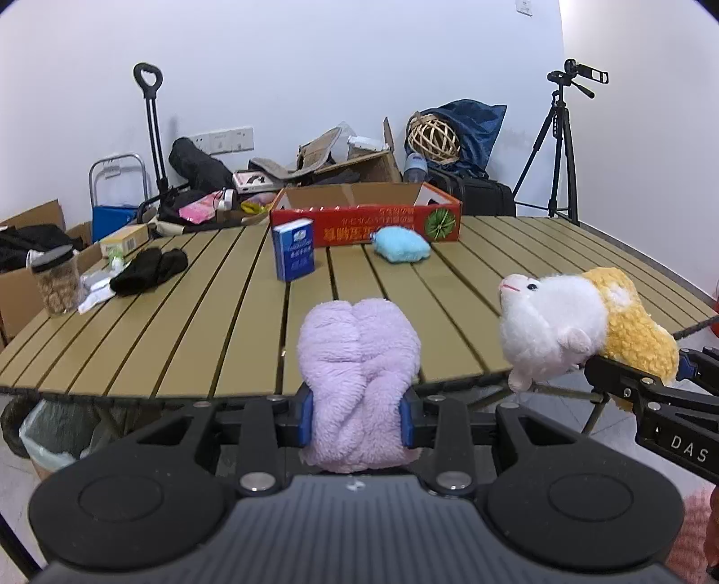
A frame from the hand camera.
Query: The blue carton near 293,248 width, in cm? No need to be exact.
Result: 5 centimetres
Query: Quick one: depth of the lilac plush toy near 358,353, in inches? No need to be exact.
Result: 5 inches
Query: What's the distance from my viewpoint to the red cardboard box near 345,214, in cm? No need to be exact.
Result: 54 centimetres
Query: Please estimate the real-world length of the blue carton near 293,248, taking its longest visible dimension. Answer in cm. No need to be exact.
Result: 8 centimetres
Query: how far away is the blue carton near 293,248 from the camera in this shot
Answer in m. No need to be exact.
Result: 0.43 metres
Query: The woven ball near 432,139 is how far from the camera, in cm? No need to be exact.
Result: 106 centimetres
